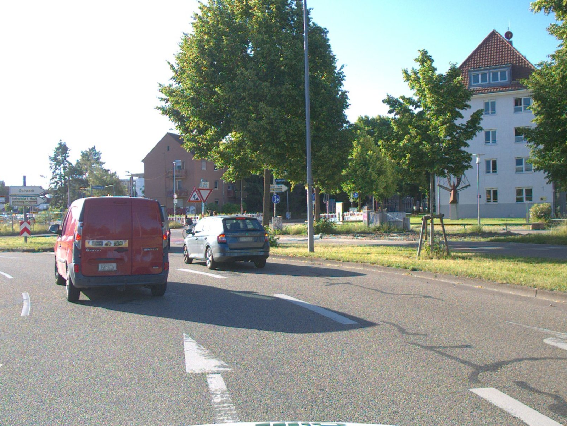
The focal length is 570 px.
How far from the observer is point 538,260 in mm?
15134

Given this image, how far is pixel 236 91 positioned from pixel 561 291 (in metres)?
14.9

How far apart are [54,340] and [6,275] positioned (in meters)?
8.64

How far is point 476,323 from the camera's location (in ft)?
25.6

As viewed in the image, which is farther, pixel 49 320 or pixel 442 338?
pixel 49 320

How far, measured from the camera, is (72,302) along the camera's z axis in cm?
954

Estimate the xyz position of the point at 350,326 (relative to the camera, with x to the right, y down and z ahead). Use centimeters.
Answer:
(89, 144, 767)

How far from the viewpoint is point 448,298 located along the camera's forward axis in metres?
9.94

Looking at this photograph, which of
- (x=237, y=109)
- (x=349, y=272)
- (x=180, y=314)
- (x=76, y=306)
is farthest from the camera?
(x=237, y=109)

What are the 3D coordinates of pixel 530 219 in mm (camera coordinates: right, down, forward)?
(17557, 469, 41070)

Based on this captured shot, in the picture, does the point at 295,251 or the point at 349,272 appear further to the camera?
the point at 295,251

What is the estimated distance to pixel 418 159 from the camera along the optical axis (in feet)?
54.7

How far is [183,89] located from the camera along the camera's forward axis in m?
24.5

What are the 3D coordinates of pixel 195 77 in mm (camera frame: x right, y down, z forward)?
(-3467, -5059, 22380)

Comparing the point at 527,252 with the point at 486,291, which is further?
the point at 527,252

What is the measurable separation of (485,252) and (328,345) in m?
12.0

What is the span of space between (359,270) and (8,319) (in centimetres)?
874

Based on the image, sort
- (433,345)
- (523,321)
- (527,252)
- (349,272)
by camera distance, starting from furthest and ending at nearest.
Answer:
(527,252)
(349,272)
(523,321)
(433,345)

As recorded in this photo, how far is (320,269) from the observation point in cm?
1493

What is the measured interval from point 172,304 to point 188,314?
96 cm

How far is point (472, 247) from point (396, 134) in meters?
5.20

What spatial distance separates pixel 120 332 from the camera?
286 inches

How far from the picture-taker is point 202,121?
2273 cm
